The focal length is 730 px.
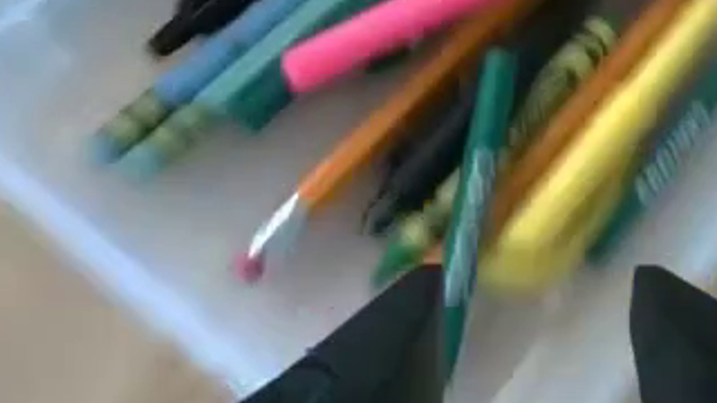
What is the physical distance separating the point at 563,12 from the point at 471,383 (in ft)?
0.316

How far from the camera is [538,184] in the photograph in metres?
0.164

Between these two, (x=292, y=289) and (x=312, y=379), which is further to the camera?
(x=292, y=289)

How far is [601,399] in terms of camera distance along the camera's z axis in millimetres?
165

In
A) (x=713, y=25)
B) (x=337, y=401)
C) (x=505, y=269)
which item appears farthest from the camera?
(x=713, y=25)

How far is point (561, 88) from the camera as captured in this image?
0.565 feet

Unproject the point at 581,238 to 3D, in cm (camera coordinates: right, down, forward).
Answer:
(5.2, 0.9, 16.4)

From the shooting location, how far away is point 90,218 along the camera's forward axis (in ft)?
0.543

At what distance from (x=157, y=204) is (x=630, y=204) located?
10.8 cm

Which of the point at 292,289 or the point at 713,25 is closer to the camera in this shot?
the point at 292,289

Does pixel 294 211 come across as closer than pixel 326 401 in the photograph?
No

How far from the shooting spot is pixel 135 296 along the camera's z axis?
163mm

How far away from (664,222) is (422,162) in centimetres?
6.8

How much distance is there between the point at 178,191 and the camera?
166 mm

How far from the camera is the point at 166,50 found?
6.60 inches

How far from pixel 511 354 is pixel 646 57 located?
83 mm

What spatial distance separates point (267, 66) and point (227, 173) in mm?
25

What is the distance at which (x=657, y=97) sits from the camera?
0.172 m

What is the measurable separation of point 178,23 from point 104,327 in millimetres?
66

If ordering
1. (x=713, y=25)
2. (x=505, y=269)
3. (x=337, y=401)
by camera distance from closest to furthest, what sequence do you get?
(x=337, y=401) → (x=505, y=269) → (x=713, y=25)

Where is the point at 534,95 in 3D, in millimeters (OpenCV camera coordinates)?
(43, -26, 171)

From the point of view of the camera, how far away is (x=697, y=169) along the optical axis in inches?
7.23

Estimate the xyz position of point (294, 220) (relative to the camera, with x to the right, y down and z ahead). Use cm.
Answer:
(-1.3, 0.4, 16.1)
